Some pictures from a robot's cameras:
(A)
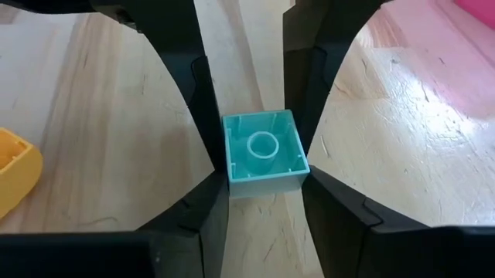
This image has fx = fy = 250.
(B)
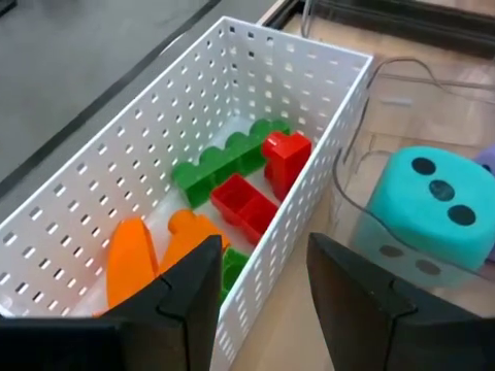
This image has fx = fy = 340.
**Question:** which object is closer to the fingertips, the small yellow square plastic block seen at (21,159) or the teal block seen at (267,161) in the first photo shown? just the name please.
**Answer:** teal block

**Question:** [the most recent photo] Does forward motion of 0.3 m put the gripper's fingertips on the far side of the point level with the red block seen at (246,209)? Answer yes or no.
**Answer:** yes

